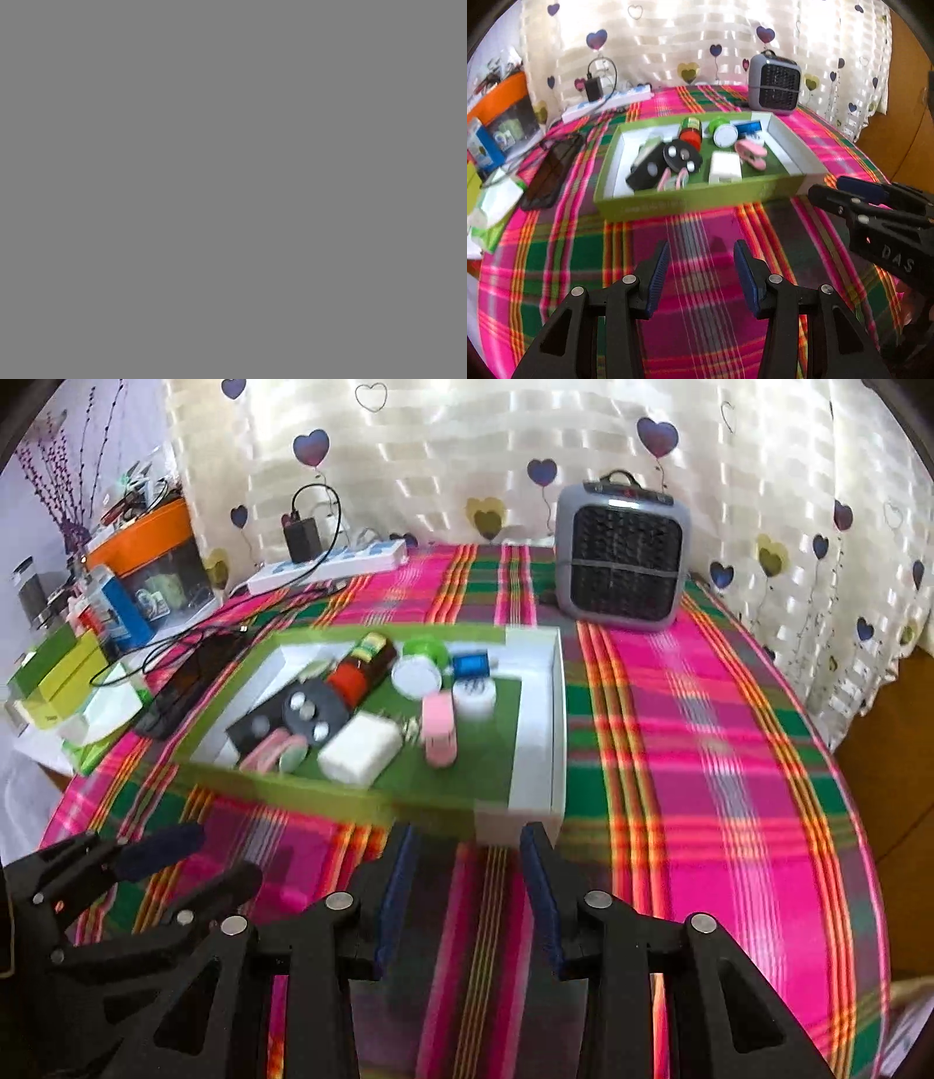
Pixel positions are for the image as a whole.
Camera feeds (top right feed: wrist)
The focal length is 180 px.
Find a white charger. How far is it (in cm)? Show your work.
Position in the image: (726, 167)
Edge pixels: (709, 167), (740, 166)
Size in pixels = √((740 - 709)² + (167 - 166)²) = 31 px
Real size ≈ 3.2 cm
Depth = focal length × real size / size in pixels = 180 × 3.2 / 31 = 18.6 cm
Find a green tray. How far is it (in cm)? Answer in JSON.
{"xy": [700, 197], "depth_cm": 15.2}
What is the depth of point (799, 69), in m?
0.253
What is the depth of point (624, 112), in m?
0.340
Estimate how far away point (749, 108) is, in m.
0.341
